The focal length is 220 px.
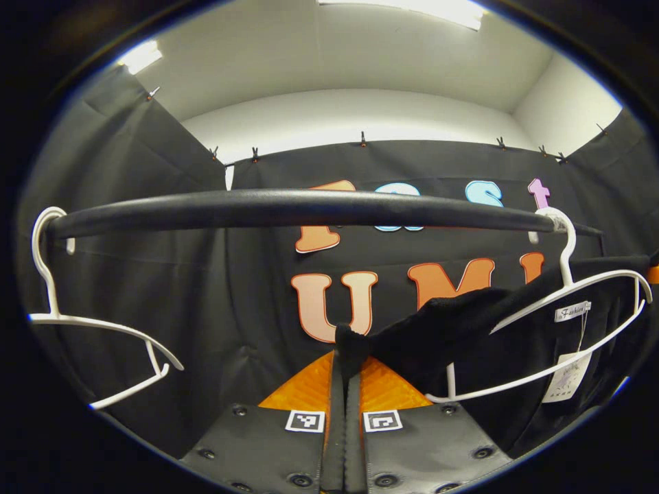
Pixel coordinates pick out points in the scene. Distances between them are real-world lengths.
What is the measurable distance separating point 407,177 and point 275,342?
3.172 feet

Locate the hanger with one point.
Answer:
[586, 283]

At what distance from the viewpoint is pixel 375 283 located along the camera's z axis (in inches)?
29.31

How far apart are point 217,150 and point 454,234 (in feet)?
4.239

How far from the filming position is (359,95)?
158.5 cm

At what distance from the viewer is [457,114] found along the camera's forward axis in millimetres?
1481

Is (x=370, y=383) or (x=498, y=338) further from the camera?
(x=498, y=338)

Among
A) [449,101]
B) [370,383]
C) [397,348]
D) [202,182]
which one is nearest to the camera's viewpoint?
[370,383]

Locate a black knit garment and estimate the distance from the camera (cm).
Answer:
(449, 329), 13.6 cm

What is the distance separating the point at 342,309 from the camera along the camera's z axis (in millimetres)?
750

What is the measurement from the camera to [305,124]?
1521 mm

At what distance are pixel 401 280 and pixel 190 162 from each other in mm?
1024

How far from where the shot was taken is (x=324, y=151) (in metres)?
1.042

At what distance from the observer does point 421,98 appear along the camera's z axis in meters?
1.551

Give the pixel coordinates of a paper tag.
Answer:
[568, 375]

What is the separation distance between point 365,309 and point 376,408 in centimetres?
68.5

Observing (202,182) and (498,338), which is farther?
(202,182)

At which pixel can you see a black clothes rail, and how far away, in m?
[292, 209], 0.096 m

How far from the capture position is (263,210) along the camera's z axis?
0.309 feet

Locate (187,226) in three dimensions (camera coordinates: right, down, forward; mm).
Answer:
(-70, -11, 91)

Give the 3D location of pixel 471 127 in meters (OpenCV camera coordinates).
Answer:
(1.292, -1.280, 1.434)
